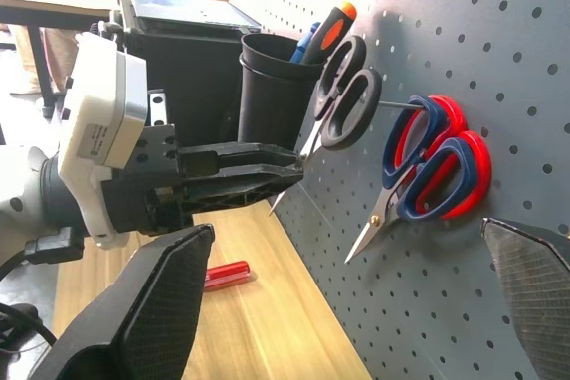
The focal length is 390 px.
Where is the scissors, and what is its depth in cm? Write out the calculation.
Pixel: (416, 167)
Opposite edges: (382, 174), (473, 206)
Apparent size = sqrt((473 - 382)^2 + (206 - 174)^2) = 96 px
Real size ≈ 7.1 cm
Distance from the camera = focal length * real size / apparent size = 390 * 7.1 / 96 = 28.8 cm
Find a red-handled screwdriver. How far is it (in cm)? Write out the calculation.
Pixel: (330, 33)
Opposite edges: (308, 63), (351, 4)
Apparent size = sqrt((351 - 308)^2 + (63 - 4)^2) = 73 px
Real size ≈ 6.3 cm
Distance from the camera = focal length * real size / apparent size = 390 * 6.3 / 73 = 33.7 cm
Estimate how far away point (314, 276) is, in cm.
50.3
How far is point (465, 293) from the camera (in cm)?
27.6
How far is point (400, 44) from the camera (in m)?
0.316
